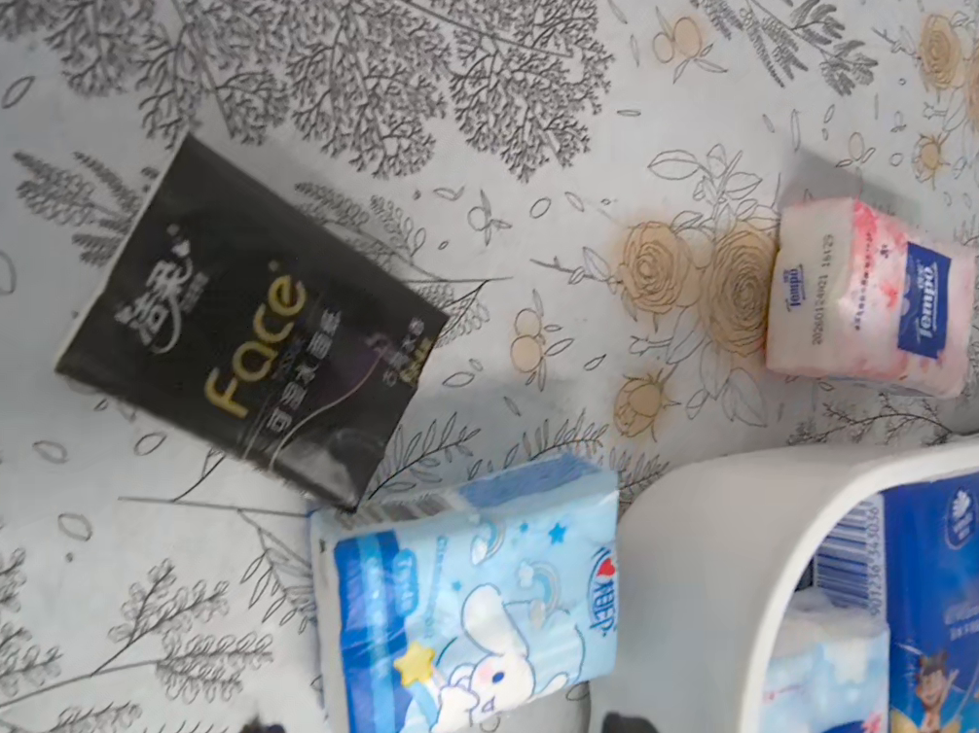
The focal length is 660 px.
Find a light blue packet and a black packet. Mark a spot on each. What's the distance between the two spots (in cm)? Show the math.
Light blue packet: at (458, 608), depth ≈ 14.3 cm
Black packet: at (246, 326), depth ≈ 12.2 cm
Offset in the image plane ≈ 6.9 cm
Depth offset = 14.3 - 12.2 = 2.1 cm
Straight-line distance = sqrt(offset in the image plane^2 + depth offset^2) = sqrt(6.9^2 + 2.1^2) = 7.2 cm
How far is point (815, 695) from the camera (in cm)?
15.0
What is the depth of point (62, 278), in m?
0.13
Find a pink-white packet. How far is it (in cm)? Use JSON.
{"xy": [864, 304], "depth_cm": 20.2}
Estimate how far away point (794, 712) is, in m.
0.15
